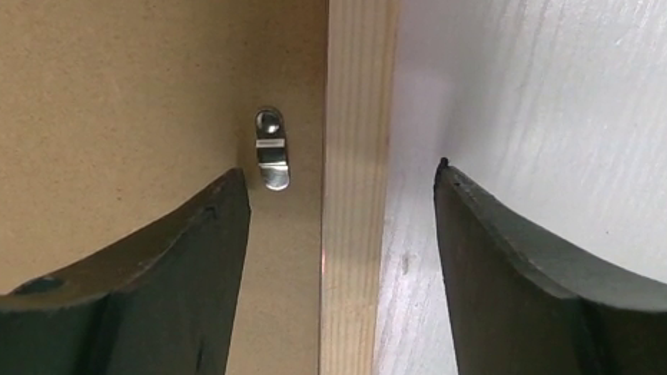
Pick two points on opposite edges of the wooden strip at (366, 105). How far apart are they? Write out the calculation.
Real size ≈ 1.7 cm
Edges: (327, 104), (390, 106)
Size in pixels = √((390 − 327)² + (106 − 104)²) = 63 px
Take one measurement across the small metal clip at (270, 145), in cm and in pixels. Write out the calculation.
Real size ≈ 2.4 cm
Edges: (267, 107), (275, 189)
Size in pixels = √((275 − 267)² + (189 − 107)²) = 82 px
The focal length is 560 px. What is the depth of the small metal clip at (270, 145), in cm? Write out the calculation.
Depth = focal length × real size / size in pixels = 560 × 2.4 / 82 = 16.4 cm
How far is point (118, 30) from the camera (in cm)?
15.4
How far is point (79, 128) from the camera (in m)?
0.17
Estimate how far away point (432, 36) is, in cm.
14.1
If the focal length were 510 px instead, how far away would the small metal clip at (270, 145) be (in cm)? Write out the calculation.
Depth = focal length × real size / size in pixels = 510 × 2.4 / 82 = 14.9 cm
